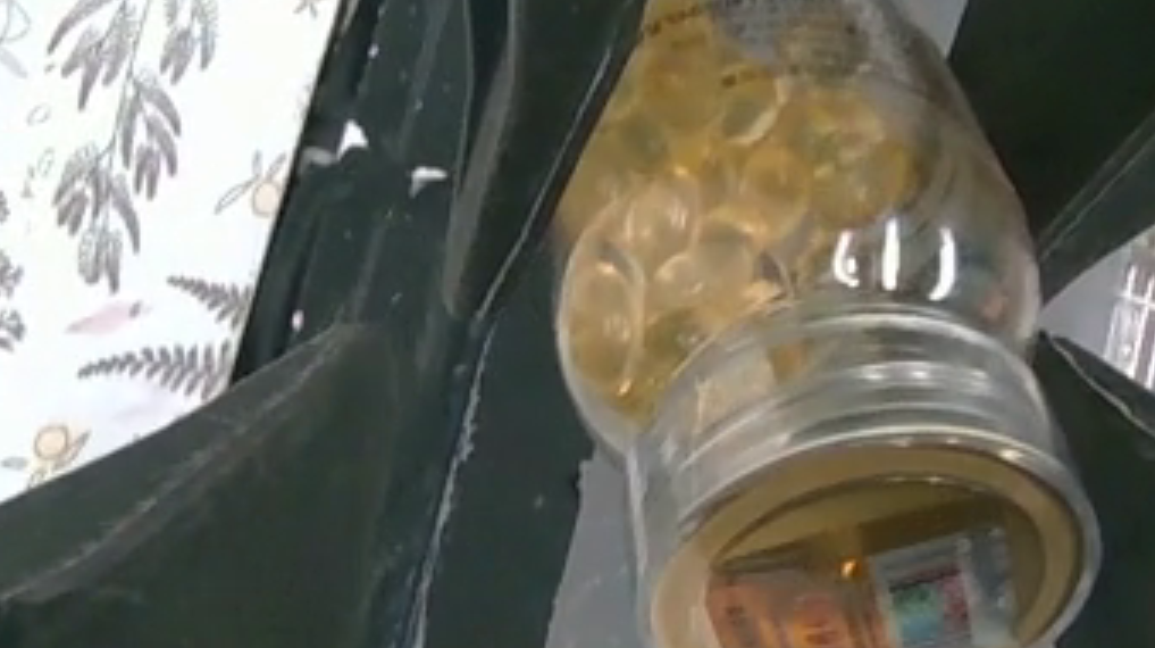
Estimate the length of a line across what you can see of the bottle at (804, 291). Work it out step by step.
Actual size ≈ 4.9 cm
Opposite edges: (558, 348), (1027, 241)
Size in pixels = √((1027 - 558)² + (348 - 241)²) = 481 px
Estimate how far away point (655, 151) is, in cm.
13.4
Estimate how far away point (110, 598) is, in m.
0.08
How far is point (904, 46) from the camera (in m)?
0.14
